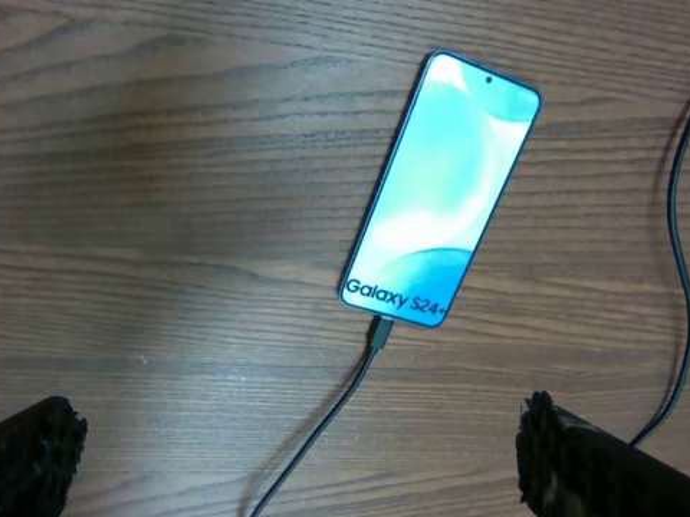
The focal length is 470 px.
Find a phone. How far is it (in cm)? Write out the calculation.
Pixel: (472, 112)
Endpoints: (383, 314), (489, 71)
Size in pixels = √((489 − 383)² + (314 − 71)²) = 265 px
True size ≈ 16.1 cm
Distance = focal length × true size ÷ size in pixels = 470 × 16.1 ÷ 265 = 28.6 cm
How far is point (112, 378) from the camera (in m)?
0.30
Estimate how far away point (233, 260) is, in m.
0.29
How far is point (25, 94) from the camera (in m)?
0.24
